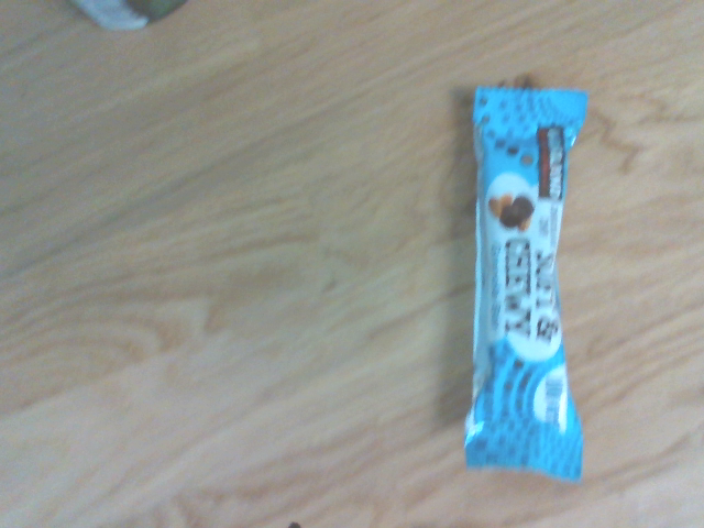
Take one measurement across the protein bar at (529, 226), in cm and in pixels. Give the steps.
Physical span ~ 14.4 cm
Opposite edges: (523, 470), (533, 90)
Span in pixels = sqrt((533 - 523)**2 + (470 - 90)**2) = 380 px
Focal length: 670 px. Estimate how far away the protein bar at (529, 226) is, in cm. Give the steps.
Depth = focal length * physical span / span in pixels = 670 * 14.4 / 380 = 25.4 cm
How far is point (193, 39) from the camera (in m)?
0.288
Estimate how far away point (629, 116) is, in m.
0.268
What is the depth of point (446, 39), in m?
0.278
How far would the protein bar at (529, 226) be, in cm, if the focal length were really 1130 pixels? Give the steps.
Depth = focal length * physical span / span in pixels = 1130 * 14.4 / 380 = 42.8 cm
